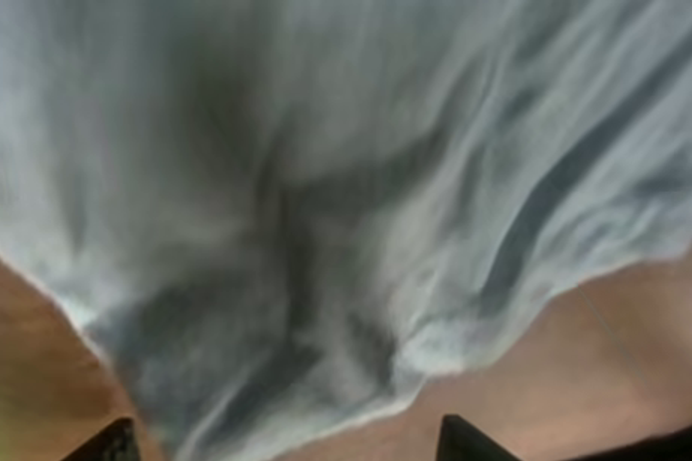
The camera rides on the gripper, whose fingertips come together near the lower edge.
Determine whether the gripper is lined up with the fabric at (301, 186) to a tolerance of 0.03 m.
no
